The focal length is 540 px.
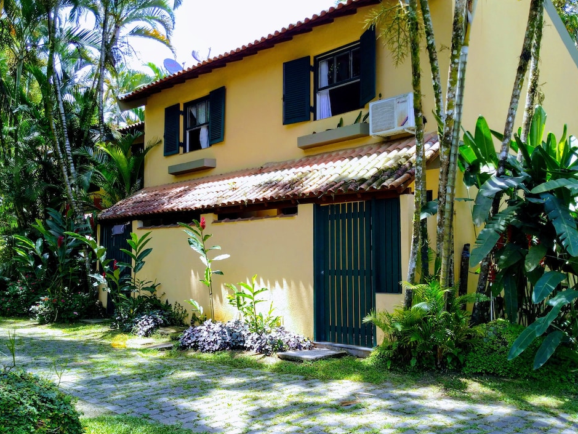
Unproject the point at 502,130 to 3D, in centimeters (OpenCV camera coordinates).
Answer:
(407, -164, 1050)

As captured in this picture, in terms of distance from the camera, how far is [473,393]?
20.5 feet

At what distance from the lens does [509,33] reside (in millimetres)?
11084

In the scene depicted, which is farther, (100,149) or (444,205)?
(100,149)

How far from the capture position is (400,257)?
8089mm

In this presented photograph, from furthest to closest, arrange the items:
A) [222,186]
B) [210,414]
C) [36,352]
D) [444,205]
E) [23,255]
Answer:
[23,255]
[222,186]
[36,352]
[444,205]
[210,414]

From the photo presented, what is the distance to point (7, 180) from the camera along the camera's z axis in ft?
49.1

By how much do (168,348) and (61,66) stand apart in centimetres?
1064

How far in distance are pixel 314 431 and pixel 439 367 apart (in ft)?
9.06

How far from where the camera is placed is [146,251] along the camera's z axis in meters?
11.8

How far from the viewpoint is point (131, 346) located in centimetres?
963

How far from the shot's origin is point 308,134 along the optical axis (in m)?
10.8

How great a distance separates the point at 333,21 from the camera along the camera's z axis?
1046 centimetres

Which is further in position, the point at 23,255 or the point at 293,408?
the point at 23,255

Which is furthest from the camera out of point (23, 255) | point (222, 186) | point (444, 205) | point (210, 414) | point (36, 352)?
point (23, 255)

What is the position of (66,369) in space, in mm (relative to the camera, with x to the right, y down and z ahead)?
(-3208, 2189, 7684)

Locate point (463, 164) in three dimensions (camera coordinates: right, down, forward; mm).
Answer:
(2462, -736, 7738)

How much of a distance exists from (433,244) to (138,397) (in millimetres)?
4756

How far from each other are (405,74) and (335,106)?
1791 millimetres

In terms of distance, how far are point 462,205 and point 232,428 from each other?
5.80 meters

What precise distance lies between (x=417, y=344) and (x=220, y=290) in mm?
4958

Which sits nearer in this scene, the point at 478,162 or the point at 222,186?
the point at 478,162

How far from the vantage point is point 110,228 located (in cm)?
1416
